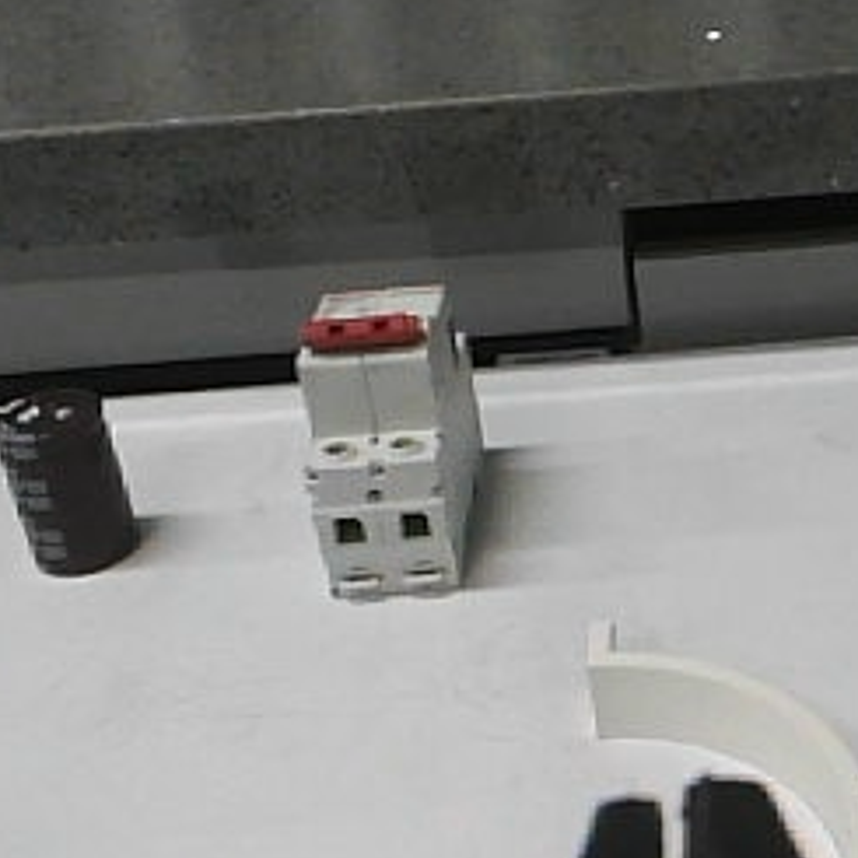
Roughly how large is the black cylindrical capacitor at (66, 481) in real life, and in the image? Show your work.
True span ≈ 5.2 cm
Edge pixels: (37, 393), (96, 569)
Span in the image = √((96 - 37)² + (569 - 393)²) = 186 px
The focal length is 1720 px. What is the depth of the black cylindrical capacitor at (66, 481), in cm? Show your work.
Distance from the camera = focal length × true span / span in the image = 1720 × 5.2 / 186 = 48.1 cm
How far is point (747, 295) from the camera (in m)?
0.58
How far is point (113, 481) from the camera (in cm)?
49.7
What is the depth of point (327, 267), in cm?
57.0
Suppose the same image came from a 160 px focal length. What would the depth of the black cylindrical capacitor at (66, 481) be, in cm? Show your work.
Distance from the camera = focal length × true span / span in the image = 160 × 5.2 / 186 = 4.5 cm
